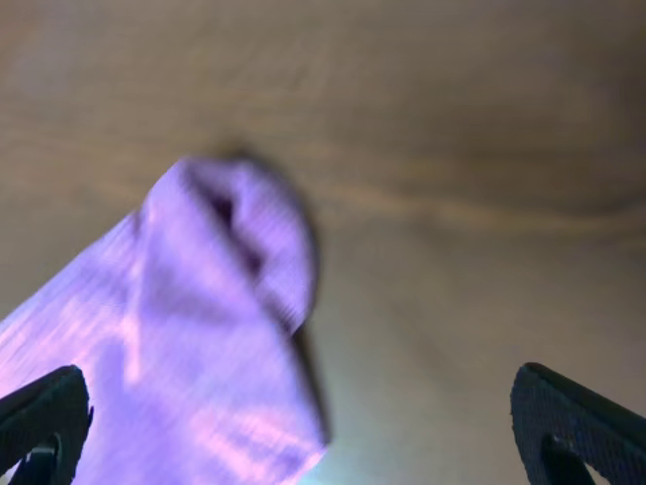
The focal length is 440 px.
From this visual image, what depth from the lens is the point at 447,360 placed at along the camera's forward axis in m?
0.25

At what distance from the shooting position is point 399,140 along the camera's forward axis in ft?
0.90

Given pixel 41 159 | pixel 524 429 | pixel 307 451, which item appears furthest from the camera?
pixel 41 159

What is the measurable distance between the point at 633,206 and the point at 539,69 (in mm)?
96

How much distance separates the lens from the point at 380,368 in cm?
25.6

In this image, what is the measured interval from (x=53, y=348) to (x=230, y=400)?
113 millimetres

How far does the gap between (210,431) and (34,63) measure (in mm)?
301

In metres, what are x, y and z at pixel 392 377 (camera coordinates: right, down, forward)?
(0.039, 0.078, 0.254)

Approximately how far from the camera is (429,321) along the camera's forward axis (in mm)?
256

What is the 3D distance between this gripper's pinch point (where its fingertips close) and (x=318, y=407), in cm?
17.4

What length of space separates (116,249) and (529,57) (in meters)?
0.28

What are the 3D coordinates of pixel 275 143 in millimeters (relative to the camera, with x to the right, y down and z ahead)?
(-32, -65, 284)

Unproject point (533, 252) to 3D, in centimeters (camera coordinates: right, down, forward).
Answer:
(11.8, 0.6, 25.5)

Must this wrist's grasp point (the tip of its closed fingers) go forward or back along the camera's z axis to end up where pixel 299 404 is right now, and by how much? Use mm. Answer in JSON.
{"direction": "forward", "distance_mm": 152}

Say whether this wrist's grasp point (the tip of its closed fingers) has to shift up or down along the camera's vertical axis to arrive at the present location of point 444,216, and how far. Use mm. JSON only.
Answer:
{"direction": "up", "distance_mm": 50}

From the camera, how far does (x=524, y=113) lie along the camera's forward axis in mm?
267

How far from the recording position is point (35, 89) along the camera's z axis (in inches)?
12.39

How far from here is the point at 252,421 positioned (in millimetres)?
249

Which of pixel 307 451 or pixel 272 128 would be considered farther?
pixel 272 128

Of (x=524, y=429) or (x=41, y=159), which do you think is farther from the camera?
(x=41, y=159)

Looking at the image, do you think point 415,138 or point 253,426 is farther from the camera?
point 415,138

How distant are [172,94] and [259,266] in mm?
141

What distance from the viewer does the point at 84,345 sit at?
0.844ft

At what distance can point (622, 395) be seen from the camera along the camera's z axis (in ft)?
0.78

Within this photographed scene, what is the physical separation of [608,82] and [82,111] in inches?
13.56

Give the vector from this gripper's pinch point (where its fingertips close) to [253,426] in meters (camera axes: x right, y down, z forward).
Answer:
(-0.033, 0.071, 0.154)

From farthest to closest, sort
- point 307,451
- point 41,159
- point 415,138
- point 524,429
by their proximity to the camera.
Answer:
point 41,159
point 415,138
point 307,451
point 524,429
